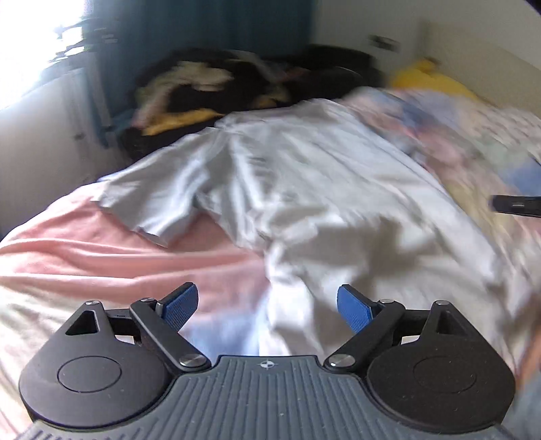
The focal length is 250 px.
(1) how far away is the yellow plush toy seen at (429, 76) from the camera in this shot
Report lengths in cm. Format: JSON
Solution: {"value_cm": 82.0}
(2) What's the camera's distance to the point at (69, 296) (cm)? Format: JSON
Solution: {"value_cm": 23.8}
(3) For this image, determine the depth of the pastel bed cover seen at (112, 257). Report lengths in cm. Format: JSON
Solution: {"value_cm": 28.2}
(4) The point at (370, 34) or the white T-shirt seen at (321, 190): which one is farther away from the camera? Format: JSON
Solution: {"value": "point at (370, 34)"}
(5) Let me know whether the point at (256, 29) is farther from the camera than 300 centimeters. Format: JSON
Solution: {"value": false}
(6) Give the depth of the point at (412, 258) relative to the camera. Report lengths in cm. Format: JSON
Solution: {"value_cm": 29.5}
